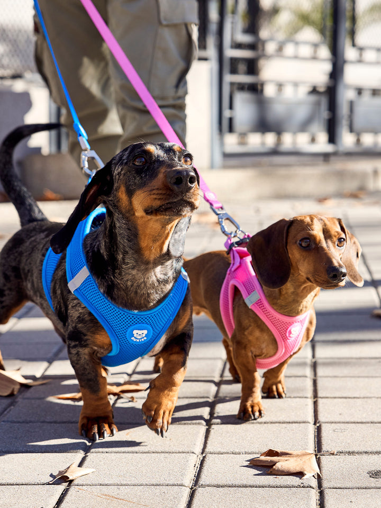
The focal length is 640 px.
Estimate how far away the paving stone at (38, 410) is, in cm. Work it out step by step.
Edge pixels: (11, 409), (80, 409)
Real size ≈ 30.9 cm
Size in pixels = 80 − 11 = 69 px
Distance = focal length × real size ÷ size in pixels = 640 × 30.9 ÷ 69 = 286.6 cm
